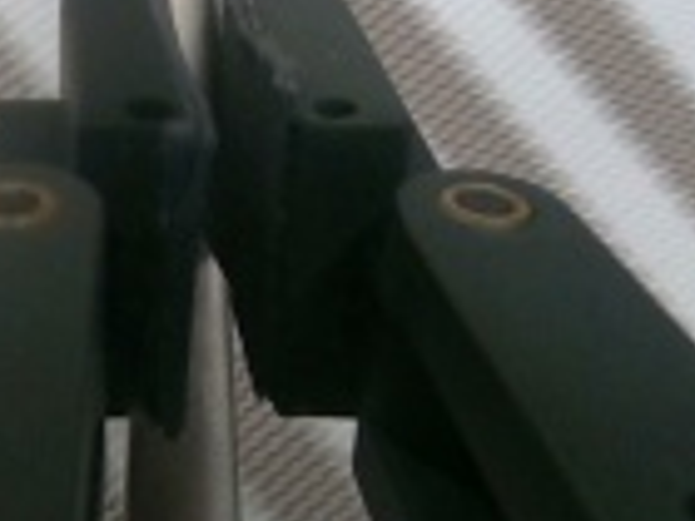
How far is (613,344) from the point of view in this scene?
7.2 cm

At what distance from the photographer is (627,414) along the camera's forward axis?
0.066m

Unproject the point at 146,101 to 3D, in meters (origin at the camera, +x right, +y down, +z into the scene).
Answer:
(-0.016, -0.013, 0.086)

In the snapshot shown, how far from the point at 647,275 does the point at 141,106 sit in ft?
0.279

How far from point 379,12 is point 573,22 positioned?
0.087 feet

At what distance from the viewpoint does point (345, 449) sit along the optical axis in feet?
0.440

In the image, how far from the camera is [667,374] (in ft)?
0.229

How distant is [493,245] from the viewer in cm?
7.9

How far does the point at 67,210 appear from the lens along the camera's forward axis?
3.01 inches

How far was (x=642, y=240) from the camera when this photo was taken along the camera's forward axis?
0.150 metres

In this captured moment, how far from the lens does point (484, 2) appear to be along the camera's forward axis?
0.481ft

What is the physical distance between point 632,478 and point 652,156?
0.097 meters

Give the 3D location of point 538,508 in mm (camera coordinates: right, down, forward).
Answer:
(10, 13, 65)

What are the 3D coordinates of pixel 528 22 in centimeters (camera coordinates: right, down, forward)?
(2.3, -3.2, 14.8)

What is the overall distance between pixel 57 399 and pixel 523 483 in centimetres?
2.7

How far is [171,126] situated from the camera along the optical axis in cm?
8.3
